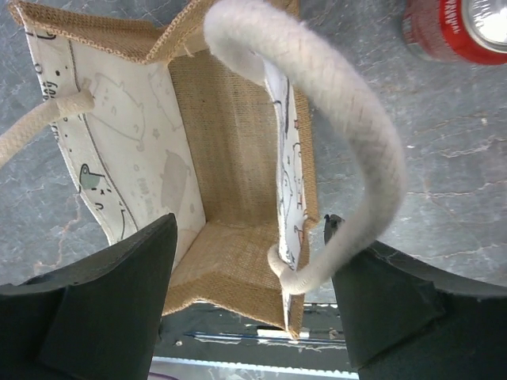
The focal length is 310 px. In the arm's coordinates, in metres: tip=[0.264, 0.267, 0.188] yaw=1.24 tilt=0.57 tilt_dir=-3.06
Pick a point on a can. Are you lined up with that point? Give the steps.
Can: pixel (444, 31)
Going straight down, the gripper lands at: (295, 146)
Offset right in the picture ≈ 0.087 m
Offset up in the picture ≈ 0.090 m
Picture right, in the arm's axes = (cos(yaw), sin(yaw)) = (cos(1.24), sin(1.24)) = (0.325, 0.946)
Picture up, in the arm's axes = (-sin(yaw), cos(yaw)) = (-0.946, 0.325)
Move = offset right * picture right + offset up * picture up = 0.087 * (0.325, 0.946) + 0.090 * (-0.946, 0.325) = (-0.057, 0.112) m
New position = tip + move = (0.264, 0.267) + (-0.057, 0.112) = (0.207, 0.379) m
Distance to move = sqrt((-0.057)^2 + 0.112^2) = 0.126 m
Lined up (within 0.02 m)? 0.126 >= 0.02, so no
